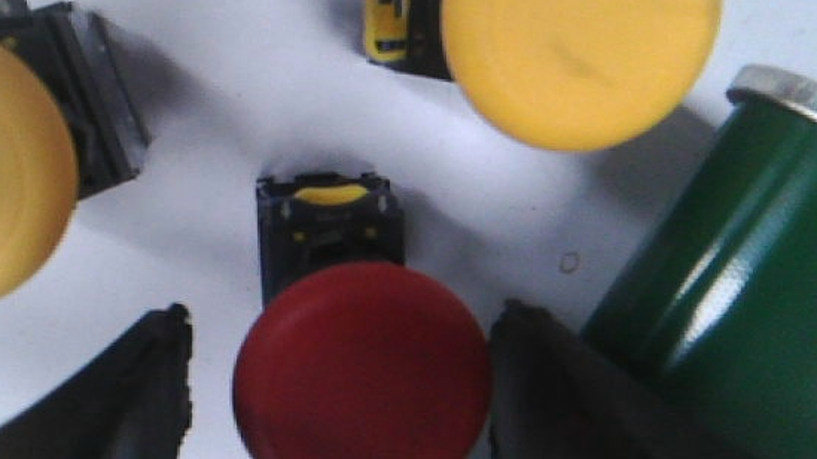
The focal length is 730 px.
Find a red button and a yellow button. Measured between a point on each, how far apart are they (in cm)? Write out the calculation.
Red button: pixel (363, 374), depth: about 10.5 cm
Yellow button: pixel (582, 5), depth: about 9.6 cm
Gap across the image: about 5.8 cm
Depth gap = 10.5 - 9.6 = 0.9 cm
Distance = sqrt(gap across the image^2 + depth gap^2) = sqrt(5.8^2 + 0.9^2) = 5.9 cm
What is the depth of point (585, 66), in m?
0.098
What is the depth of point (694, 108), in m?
0.181
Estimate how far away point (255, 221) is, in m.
0.175
